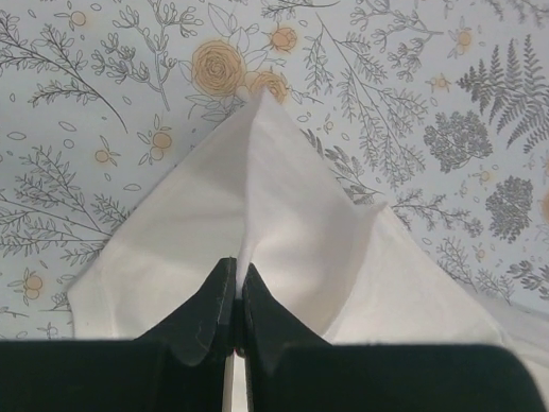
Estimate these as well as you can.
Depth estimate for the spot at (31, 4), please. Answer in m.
0.253 m
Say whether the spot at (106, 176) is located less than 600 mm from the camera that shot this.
yep
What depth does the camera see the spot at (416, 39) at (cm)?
35.5 cm
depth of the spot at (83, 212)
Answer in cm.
27.5 cm
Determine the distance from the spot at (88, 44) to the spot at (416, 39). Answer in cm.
25.6 cm
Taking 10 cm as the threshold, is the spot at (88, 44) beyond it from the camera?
yep
